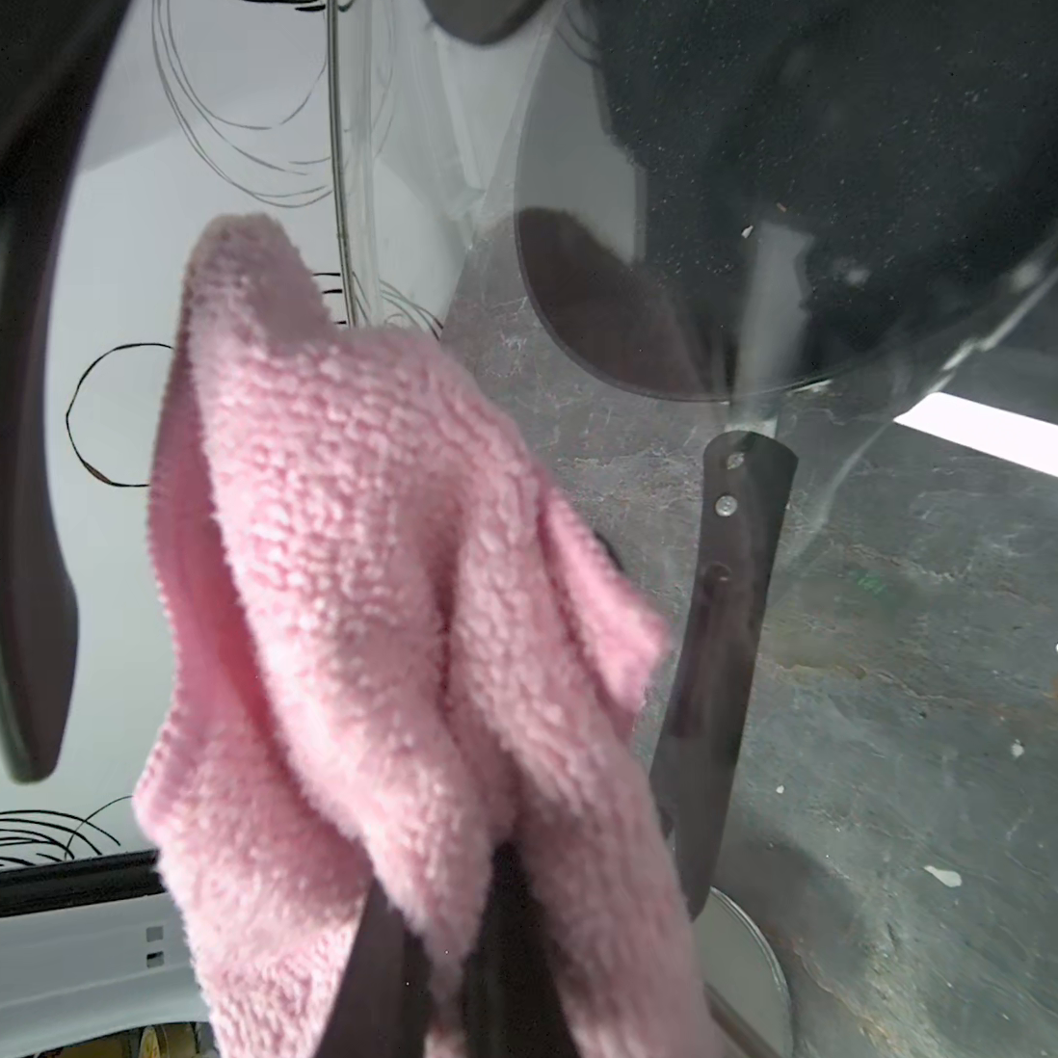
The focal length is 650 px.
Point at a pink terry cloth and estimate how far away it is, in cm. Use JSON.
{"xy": [344, 529], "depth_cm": 7.8}
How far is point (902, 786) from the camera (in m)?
0.269
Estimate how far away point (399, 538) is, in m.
0.080
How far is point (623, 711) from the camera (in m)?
0.082
